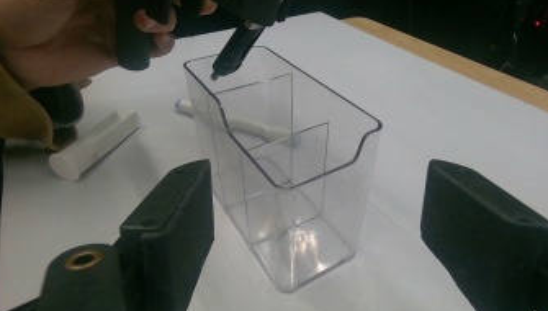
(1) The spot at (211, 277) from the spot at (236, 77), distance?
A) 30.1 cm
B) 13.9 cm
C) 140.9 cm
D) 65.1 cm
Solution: B
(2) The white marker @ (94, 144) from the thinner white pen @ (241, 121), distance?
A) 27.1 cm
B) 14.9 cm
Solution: B
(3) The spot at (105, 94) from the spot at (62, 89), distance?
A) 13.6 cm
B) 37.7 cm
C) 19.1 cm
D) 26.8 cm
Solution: A
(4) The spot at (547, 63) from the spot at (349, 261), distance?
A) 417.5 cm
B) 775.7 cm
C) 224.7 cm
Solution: C
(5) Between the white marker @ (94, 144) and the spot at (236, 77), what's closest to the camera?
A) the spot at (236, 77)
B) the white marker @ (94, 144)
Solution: A
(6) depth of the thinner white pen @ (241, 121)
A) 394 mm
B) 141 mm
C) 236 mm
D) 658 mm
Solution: C
